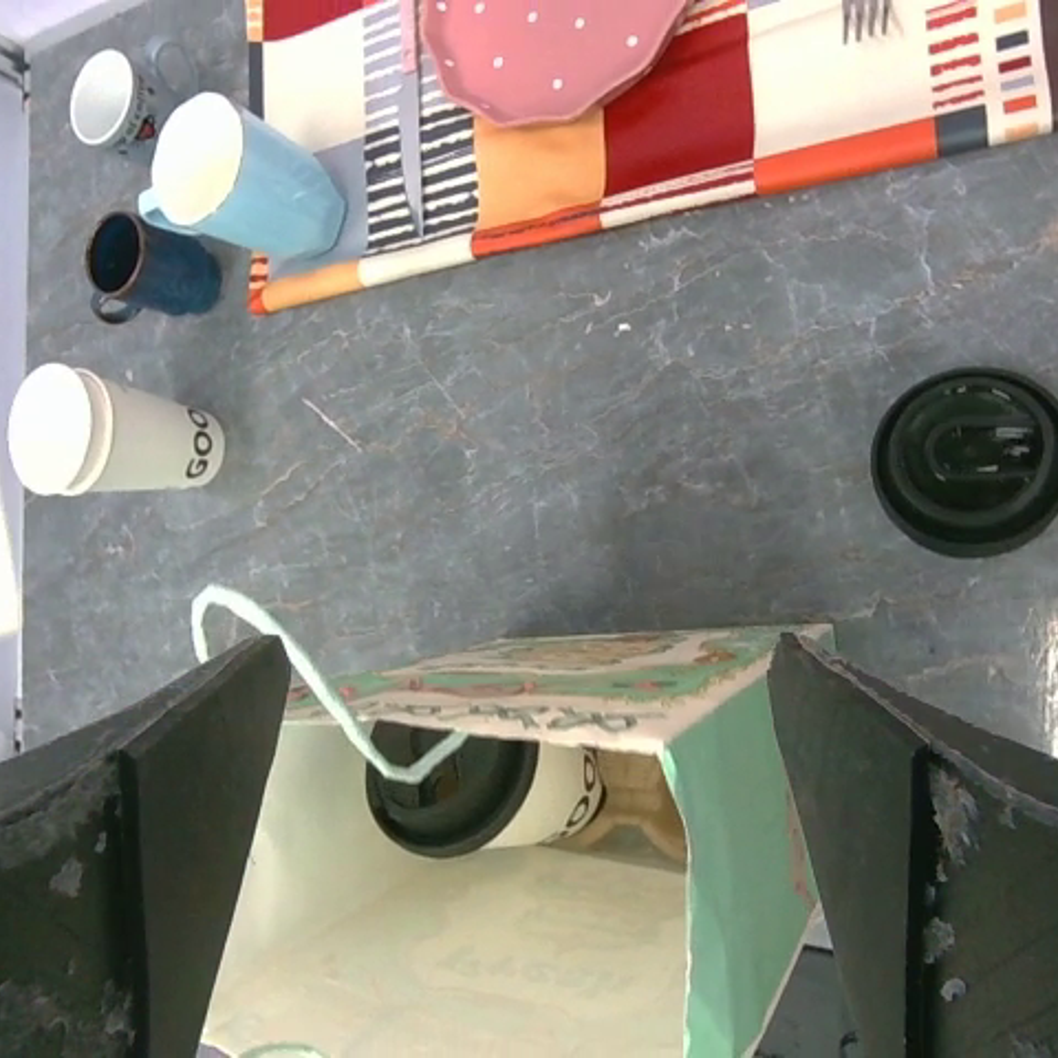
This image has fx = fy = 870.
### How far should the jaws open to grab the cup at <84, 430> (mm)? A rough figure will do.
about 73 mm

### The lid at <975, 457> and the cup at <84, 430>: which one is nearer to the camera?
the lid

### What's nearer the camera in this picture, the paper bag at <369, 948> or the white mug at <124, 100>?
the paper bag

